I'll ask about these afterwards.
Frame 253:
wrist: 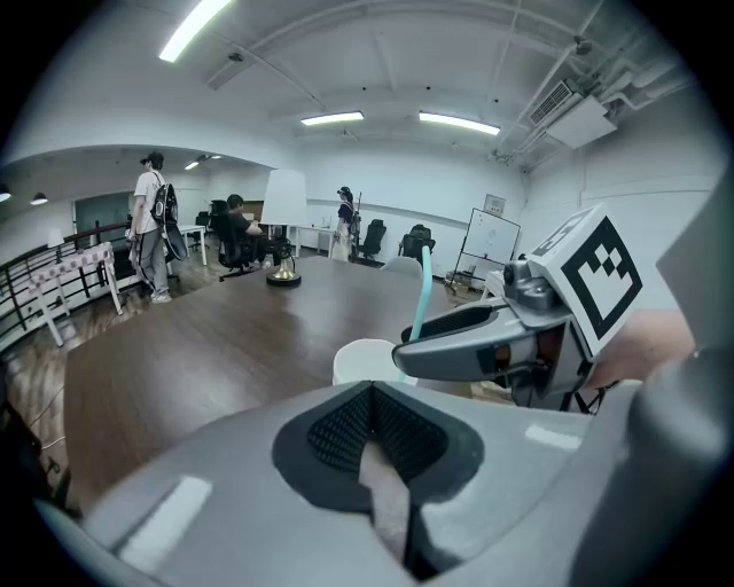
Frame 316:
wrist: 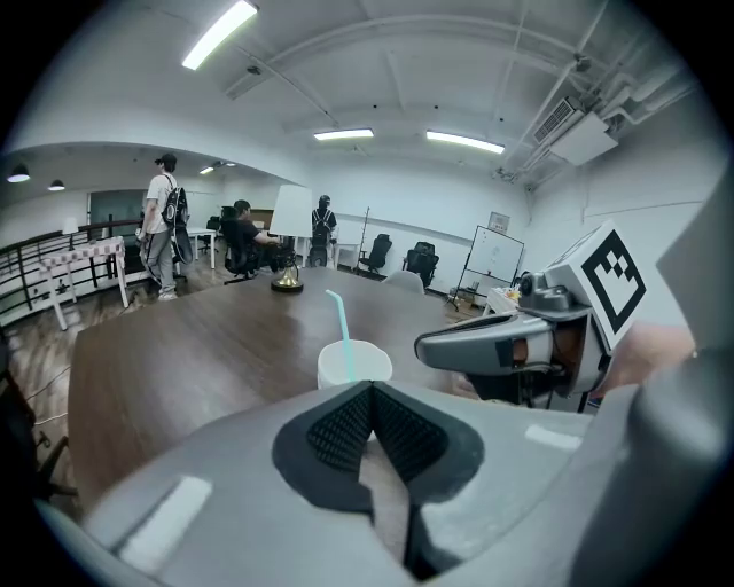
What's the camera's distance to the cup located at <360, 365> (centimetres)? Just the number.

22

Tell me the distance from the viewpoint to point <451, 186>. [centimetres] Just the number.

322

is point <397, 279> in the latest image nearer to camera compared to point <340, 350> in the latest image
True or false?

False.

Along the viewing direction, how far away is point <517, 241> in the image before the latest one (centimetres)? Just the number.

294

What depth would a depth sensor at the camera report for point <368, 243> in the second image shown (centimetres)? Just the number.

418

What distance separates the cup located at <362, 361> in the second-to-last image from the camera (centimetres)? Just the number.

20

